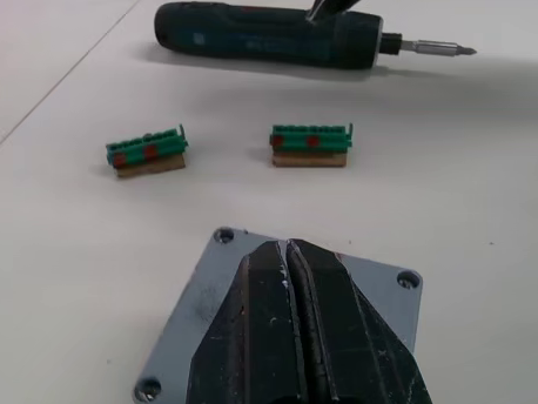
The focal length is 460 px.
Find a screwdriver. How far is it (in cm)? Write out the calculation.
Location: (347, 41)
Edge pixels: (156, 27), (471, 48)
Apparent span = √((471 − 156)² + (48 − 27)²) = 316 px
Actual span ≈ 23.2 cm
Depth = focal length × actual span / apparent span = 460 × 23.2 / 316 = 33.8 cm
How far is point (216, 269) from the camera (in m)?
0.16
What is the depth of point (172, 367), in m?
0.13
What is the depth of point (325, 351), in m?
0.06
